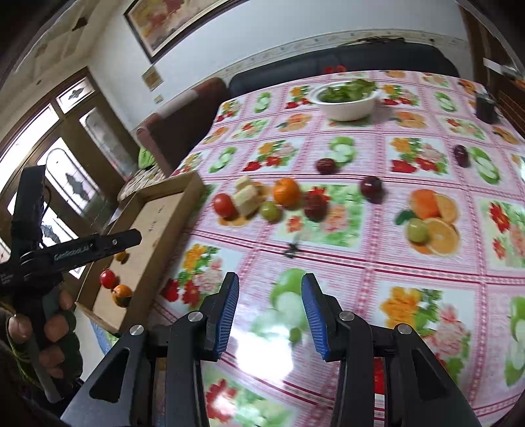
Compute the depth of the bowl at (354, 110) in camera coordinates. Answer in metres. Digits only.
0.295

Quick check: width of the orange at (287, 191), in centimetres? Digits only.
3.3

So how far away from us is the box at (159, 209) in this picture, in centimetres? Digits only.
37.4

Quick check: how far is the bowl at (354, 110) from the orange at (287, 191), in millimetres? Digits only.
221

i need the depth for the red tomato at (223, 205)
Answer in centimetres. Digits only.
26.8

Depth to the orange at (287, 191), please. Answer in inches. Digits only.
9.2

